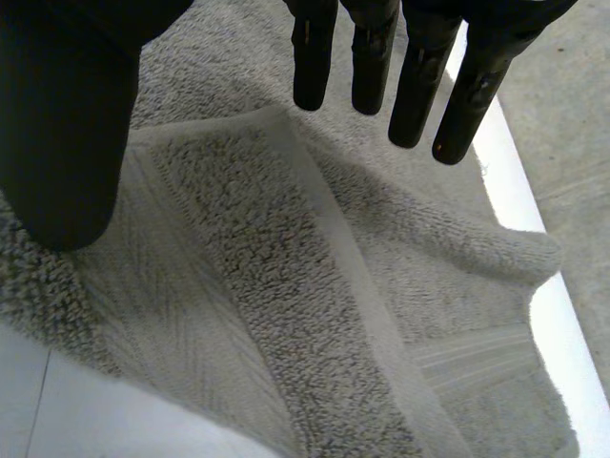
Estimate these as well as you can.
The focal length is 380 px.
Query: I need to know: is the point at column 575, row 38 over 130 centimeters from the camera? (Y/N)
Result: N
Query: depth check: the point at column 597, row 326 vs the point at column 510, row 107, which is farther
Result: The more distant is the point at column 510, row 107.
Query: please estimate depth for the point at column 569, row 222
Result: It's about 49.3 centimeters away.
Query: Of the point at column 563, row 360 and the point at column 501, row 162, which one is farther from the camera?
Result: I think the point at column 501, row 162.
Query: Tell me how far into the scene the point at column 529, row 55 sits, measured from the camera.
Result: The depth is 59.1 centimeters.
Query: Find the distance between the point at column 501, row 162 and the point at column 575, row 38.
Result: Approximately 25.1 centimeters.
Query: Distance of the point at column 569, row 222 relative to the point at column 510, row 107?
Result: Estimated: 21.3 centimeters.
